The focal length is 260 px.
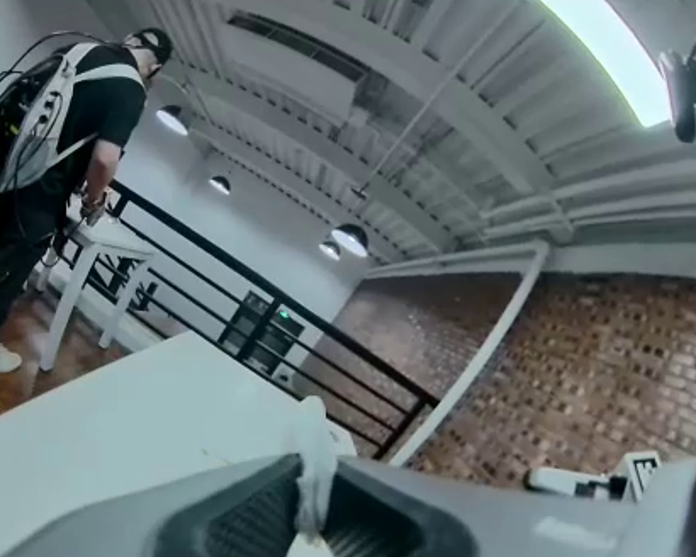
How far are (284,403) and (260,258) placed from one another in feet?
14.989

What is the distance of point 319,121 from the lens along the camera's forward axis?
313.5 centimetres

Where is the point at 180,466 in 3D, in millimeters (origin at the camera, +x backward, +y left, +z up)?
(-221, 205, -236)

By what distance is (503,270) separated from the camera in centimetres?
251.5

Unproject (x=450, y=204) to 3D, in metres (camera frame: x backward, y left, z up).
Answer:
(-3.082, -1.225, 0.889)

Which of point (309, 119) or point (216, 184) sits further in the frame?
point (216, 184)

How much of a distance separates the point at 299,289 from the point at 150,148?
3.933 metres

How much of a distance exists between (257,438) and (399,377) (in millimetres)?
1626

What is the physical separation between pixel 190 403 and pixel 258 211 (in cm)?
503.2

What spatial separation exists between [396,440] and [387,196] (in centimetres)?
290.2

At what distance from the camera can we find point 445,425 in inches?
68.00

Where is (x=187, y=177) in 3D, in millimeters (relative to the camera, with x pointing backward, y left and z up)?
(-4511, 3127, 2208)

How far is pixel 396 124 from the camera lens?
2355 mm

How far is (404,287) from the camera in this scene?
4139 mm

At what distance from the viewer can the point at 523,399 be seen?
1396mm

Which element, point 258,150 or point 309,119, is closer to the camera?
point 309,119

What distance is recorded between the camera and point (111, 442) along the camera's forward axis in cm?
17.3

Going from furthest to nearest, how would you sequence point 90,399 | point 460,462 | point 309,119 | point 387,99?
1. point 309,119
2. point 387,99
3. point 460,462
4. point 90,399

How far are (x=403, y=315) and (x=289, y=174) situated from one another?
334.2 cm

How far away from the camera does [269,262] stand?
16.053 feet

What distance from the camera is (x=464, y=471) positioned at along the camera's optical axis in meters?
1.327

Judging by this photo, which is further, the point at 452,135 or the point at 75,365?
the point at 452,135

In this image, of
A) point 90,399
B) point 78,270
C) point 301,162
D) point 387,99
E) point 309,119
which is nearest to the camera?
point 90,399
